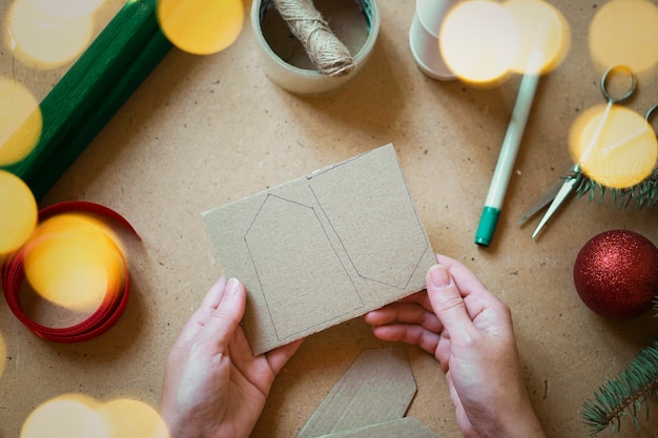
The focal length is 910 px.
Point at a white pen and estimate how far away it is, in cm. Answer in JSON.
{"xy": [509, 151], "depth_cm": 71.8}
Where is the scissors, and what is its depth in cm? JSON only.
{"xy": [574, 170], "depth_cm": 69.7}
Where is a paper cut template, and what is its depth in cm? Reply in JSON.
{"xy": [322, 248], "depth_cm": 67.0}
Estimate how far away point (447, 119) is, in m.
0.73
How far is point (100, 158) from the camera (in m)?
0.71
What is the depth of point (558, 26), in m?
0.74
